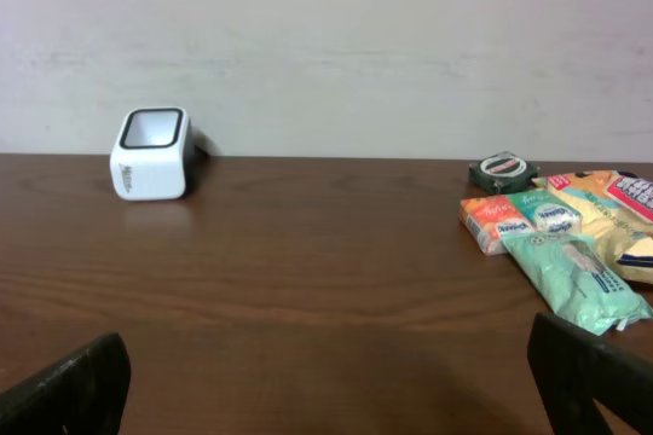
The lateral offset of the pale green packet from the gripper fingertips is 21.0 cm right.
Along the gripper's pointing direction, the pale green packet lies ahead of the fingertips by 19.7 cm.
